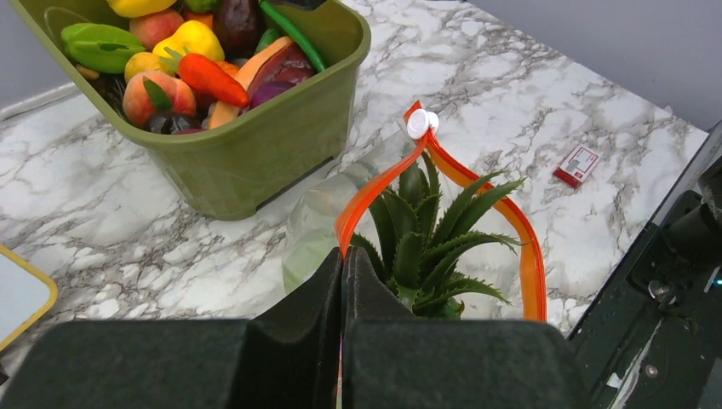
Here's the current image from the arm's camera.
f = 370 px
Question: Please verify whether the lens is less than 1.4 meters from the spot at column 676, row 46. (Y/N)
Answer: Y

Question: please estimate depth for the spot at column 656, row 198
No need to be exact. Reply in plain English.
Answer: 0.51 meters.

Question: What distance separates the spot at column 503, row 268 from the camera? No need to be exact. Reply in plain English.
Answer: That's 0.44 meters.

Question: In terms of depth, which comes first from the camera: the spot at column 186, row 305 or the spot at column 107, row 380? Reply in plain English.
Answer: The spot at column 107, row 380 is closer.

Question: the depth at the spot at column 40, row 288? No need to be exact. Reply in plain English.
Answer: Its depth is about 0.35 meters.

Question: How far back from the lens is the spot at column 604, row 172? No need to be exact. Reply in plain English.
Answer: I'd say 0.53 meters.

